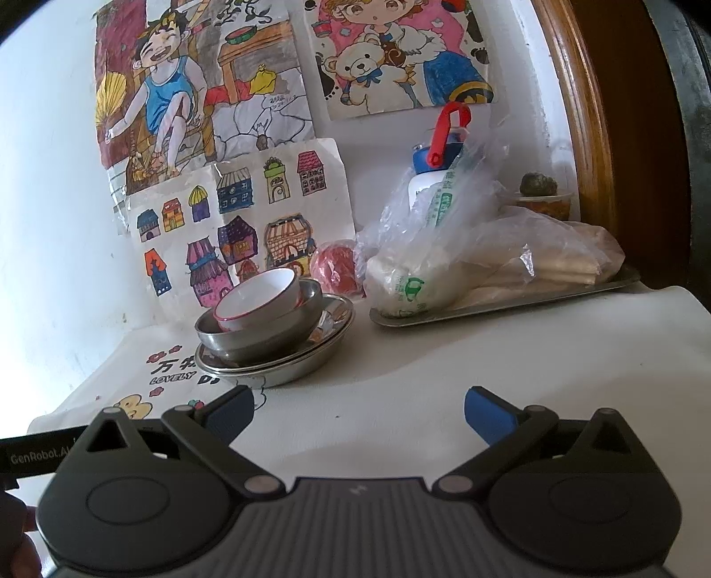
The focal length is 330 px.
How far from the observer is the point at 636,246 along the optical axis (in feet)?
1.148

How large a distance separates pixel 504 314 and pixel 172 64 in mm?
607

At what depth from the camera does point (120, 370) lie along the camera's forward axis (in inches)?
14.80

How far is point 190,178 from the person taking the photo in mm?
440

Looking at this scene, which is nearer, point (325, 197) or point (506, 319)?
point (506, 319)

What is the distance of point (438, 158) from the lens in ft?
1.172

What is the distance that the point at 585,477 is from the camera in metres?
0.048

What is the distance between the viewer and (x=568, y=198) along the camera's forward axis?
1.188 ft

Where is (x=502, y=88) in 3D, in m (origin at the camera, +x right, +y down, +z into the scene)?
(0.231, -0.354, 0.404)

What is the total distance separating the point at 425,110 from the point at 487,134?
105 mm

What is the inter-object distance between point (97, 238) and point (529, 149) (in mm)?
785

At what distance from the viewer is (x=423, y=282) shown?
285 millimetres

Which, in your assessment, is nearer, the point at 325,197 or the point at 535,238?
the point at 535,238

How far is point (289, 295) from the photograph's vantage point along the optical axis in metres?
0.285

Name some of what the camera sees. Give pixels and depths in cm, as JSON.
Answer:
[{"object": "steel tray", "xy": [502, 303], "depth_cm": 28.8}]

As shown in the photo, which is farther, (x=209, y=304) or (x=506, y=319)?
(x=209, y=304)

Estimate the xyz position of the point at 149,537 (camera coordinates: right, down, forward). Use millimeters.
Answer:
(-33, 37, 34)

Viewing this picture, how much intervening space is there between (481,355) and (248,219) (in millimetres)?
391
